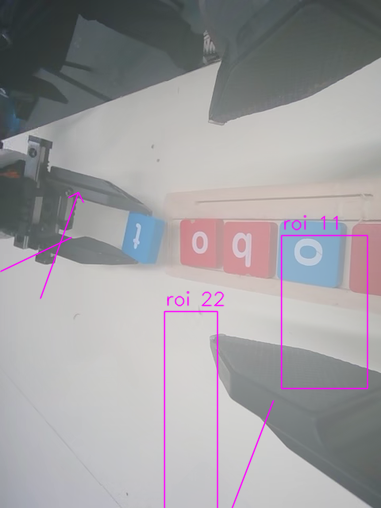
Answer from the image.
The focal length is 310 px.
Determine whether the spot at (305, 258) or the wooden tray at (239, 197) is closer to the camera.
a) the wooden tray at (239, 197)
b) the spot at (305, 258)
b)
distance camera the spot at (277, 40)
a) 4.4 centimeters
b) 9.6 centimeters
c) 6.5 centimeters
c)
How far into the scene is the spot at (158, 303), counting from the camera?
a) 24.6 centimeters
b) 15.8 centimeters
a)
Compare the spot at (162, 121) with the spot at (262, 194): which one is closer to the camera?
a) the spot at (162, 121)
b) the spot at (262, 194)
b)
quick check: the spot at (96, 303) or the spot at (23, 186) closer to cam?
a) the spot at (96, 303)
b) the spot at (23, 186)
b)
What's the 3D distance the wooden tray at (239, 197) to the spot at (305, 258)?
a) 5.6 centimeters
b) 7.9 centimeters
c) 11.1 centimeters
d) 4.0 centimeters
a)
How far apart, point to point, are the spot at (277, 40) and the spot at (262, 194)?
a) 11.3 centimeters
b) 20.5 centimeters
a)
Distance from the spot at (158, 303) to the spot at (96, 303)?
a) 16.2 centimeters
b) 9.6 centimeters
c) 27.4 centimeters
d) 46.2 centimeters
b)
